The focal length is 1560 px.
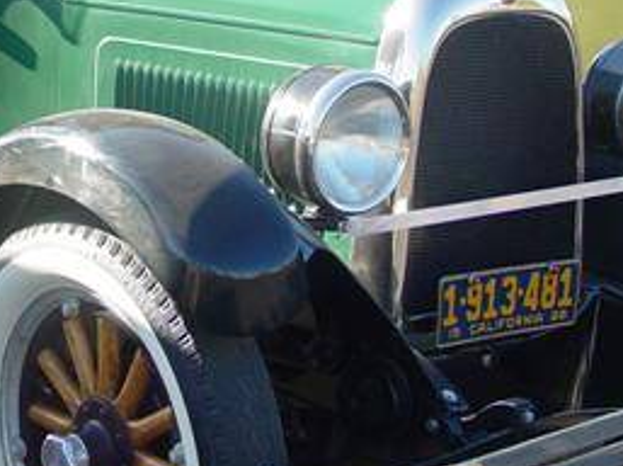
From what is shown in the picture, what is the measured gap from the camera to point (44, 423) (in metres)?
3.03

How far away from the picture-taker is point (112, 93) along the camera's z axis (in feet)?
10.9

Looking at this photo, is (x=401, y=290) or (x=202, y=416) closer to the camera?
(x=202, y=416)

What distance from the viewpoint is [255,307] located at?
8.37ft

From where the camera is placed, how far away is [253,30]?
314cm

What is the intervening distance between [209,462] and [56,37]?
48.4 inches

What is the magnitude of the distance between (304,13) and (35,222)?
2.22 ft

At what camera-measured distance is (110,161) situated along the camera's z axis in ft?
8.84

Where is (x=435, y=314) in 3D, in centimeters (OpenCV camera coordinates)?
(24, 16, 307)

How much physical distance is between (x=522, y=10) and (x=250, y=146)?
598mm

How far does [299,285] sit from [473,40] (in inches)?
27.0

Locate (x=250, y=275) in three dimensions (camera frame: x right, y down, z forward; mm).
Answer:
(-99, 69, 2552)

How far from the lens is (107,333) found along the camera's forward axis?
113 inches

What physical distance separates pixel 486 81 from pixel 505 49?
77mm

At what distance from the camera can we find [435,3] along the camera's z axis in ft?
9.64

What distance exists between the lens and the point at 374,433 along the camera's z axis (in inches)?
119

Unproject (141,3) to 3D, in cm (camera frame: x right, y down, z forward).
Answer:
(-36, -48, 326)

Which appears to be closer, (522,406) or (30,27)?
(522,406)

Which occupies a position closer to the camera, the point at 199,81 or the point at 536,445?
the point at 536,445

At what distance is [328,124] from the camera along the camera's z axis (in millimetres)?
2723

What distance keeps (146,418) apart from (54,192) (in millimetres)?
442
